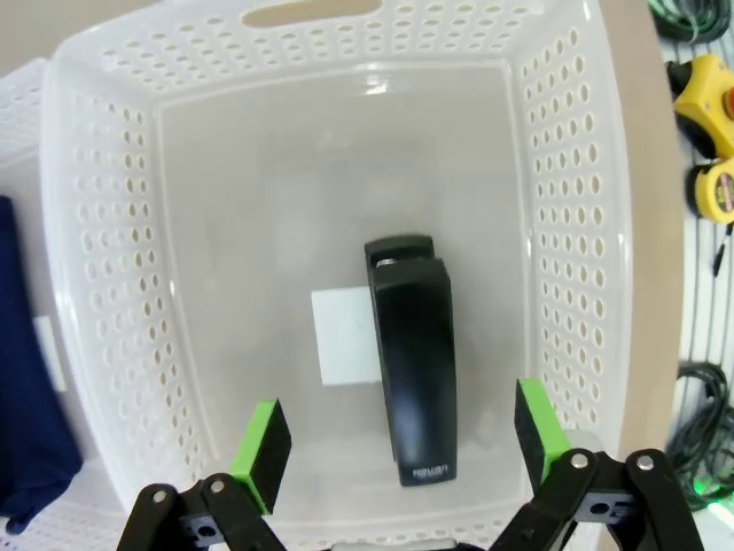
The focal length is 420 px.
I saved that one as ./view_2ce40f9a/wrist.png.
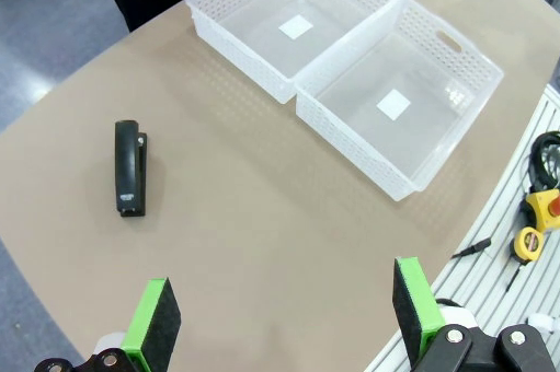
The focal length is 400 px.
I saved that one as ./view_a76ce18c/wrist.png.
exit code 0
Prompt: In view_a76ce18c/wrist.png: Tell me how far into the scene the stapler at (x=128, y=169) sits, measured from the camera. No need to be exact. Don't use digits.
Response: forty-seven centimetres

